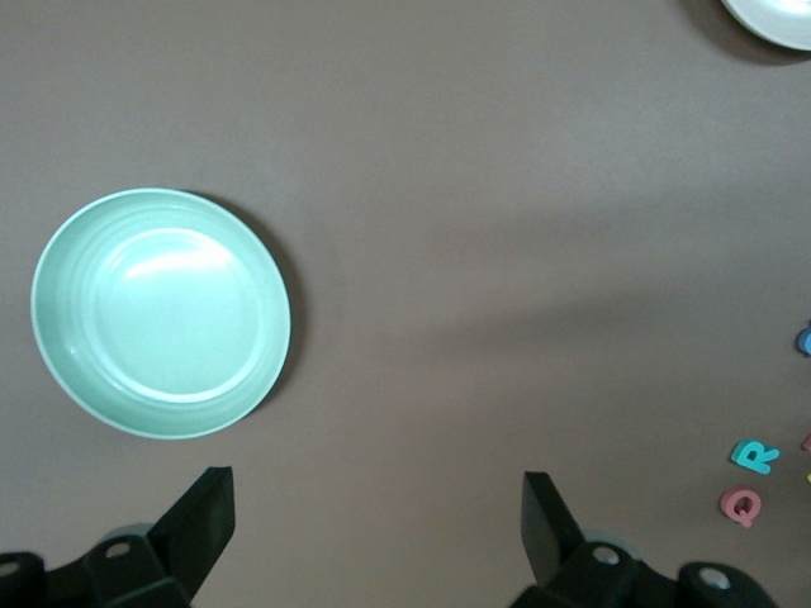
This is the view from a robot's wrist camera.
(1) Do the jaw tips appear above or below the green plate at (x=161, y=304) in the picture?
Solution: below
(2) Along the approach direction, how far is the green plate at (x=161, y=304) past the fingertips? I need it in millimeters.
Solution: 241 mm
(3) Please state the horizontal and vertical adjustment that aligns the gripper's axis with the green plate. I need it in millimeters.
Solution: 193 mm to the left and 45 mm up
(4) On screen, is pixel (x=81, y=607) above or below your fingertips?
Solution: below
